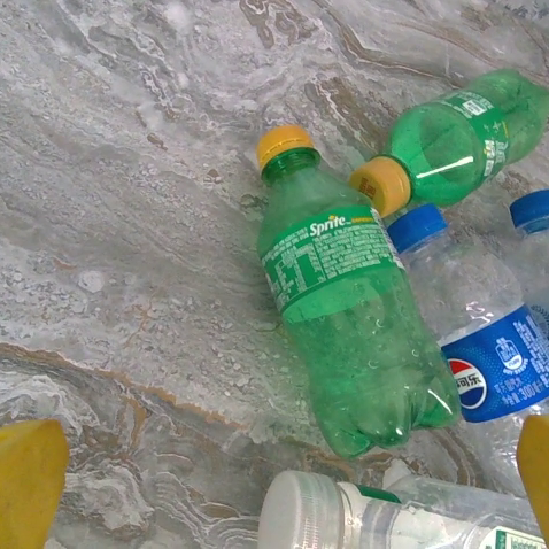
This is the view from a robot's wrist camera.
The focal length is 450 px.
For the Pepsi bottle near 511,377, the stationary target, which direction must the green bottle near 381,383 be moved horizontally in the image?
Right.
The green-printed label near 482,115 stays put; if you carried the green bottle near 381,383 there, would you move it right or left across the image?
Right.
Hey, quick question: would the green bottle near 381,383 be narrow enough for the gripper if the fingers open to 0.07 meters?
Yes.
